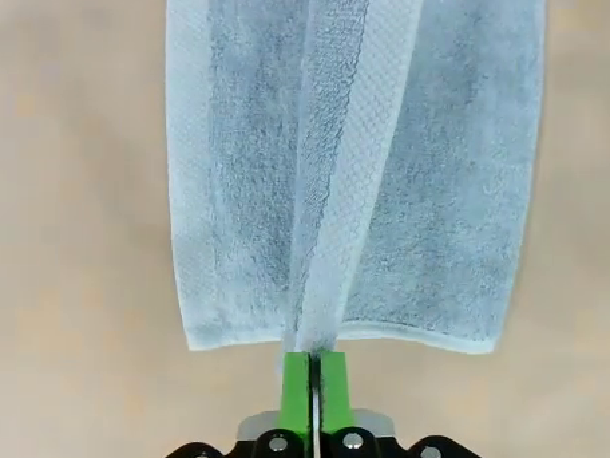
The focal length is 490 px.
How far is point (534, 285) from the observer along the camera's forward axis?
0.808 ft

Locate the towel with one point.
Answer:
(344, 125)

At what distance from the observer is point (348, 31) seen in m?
0.188

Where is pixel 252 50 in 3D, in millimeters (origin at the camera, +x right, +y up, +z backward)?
(-24, 80, -208)

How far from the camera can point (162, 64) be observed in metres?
0.208

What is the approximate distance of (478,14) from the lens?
0.683 ft

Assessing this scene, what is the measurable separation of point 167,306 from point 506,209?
7.05 inches

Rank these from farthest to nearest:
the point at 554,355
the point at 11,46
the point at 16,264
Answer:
the point at 554,355, the point at 16,264, the point at 11,46

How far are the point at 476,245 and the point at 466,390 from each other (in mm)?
88

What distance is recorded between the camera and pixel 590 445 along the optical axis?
28.3cm

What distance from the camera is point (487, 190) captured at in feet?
0.759

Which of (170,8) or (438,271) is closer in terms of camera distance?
(170,8)

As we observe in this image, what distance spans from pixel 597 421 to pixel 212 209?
0.289 meters

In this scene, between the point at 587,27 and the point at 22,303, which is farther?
the point at 22,303

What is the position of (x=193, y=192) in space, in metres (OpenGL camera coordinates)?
(-0.052, 0.017, -0.223)

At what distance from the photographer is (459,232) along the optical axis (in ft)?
0.773

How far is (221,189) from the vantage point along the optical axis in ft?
0.733

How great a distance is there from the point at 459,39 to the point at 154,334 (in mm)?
211
